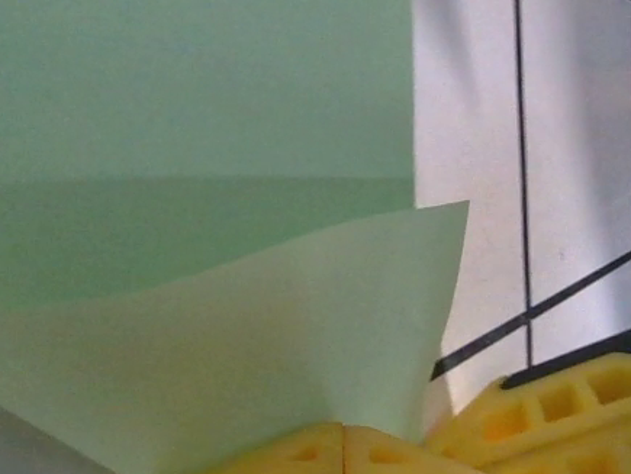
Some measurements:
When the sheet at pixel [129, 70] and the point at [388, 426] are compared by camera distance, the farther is the point at [388, 426].
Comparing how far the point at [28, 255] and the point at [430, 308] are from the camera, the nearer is the point at [28, 255].
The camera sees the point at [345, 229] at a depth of one hundred six millimetres.
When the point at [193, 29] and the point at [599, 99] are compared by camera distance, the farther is the point at [599, 99].
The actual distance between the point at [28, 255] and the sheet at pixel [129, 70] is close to twenty-seven millimetres.
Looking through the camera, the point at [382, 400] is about one hundred fifteen millimetres away.
